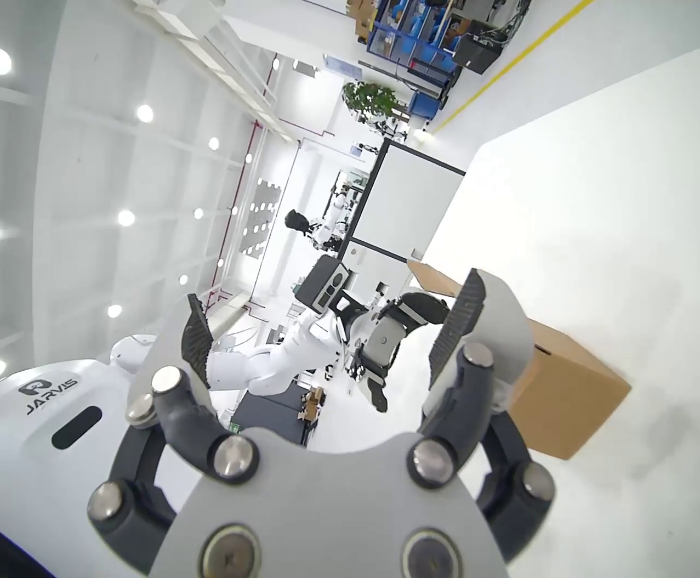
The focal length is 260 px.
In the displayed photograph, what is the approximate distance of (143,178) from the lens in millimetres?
3899

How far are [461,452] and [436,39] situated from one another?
4.176 metres

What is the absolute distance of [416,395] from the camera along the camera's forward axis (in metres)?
0.483

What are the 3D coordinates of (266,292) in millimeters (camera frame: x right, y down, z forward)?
(-2391, 133, 7248)

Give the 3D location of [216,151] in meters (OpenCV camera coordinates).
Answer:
(-2.878, -2.910, 5.307)

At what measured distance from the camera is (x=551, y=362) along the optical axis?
17.9 cm

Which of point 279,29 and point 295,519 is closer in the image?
point 295,519

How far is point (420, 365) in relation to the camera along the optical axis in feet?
1.695

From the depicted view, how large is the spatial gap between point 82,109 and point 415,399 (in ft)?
14.915

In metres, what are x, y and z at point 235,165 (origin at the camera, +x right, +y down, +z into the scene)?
(-2.801, -2.946, 6.067)

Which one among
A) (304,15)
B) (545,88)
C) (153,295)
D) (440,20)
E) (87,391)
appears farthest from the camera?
(153,295)

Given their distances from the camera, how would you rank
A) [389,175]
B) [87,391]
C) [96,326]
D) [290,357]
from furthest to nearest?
[96,326] → [389,175] → [290,357] → [87,391]

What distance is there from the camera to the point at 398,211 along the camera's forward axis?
962 millimetres

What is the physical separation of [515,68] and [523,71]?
23.4 cm

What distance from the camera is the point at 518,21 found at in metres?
2.185

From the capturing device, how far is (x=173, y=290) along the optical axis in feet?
18.376

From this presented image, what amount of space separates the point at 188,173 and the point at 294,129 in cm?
302.3

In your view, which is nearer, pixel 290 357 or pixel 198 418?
pixel 198 418

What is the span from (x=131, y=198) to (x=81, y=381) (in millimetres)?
4900

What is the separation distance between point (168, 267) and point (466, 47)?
19.835 feet

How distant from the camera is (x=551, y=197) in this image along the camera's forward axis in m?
0.349

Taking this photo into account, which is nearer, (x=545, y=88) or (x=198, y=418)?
(x=198, y=418)

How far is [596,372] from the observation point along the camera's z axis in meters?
0.182
